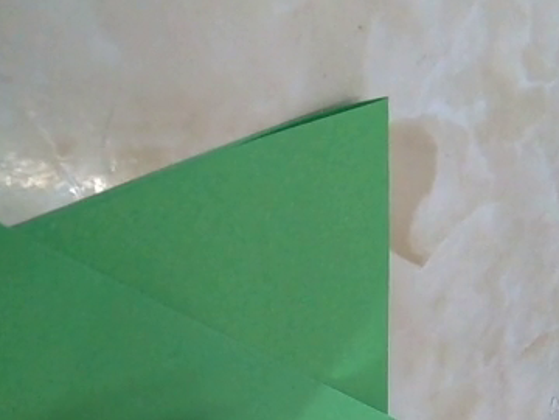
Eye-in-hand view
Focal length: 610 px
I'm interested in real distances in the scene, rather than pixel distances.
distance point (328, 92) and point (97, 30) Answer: approx. 41mm
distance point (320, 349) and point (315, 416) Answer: approx. 12mm
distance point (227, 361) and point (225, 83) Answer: approx. 37mm
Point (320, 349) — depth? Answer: approx. 101mm
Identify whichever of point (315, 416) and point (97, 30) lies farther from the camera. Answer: point (315, 416)
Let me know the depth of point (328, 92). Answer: approx. 96mm
